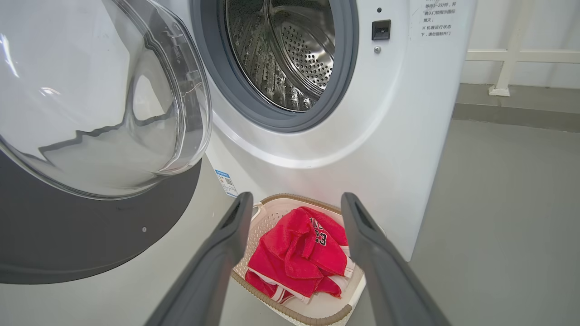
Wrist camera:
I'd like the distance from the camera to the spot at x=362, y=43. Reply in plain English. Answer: The depth of the spot at x=362, y=43 is 29.5 centimeters.
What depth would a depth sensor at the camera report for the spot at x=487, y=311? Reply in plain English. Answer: The range from the camera to the spot at x=487, y=311 is 39.0 centimeters.
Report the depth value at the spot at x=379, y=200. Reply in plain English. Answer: From where the picture was taken, the spot at x=379, y=200 is about 41.2 centimeters away.
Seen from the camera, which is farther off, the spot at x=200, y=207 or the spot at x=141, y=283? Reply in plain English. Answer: Between the spot at x=200, y=207 and the spot at x=141, y=283, the one lying at greater depth is the spot at x=200, y=207.
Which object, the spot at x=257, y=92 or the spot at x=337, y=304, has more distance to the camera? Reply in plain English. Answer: Of the spot at x=257, y=92 and the spot at x=337, y=304, the one farther from the camera is the spot at x=257, y=92.
